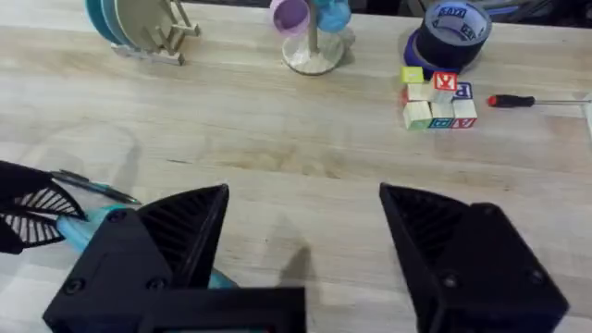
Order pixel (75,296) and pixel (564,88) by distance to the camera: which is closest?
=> Pixel (75,296).
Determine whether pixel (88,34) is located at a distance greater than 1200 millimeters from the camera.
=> Nope.
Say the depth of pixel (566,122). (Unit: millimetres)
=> 490 millimeters.
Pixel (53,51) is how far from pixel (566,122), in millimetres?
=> 836 millimeters.
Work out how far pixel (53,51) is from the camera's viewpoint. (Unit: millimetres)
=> 591 millimeters.
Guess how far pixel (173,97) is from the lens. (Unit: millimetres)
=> 539 millimeters.
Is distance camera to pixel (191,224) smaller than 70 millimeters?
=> Nope.
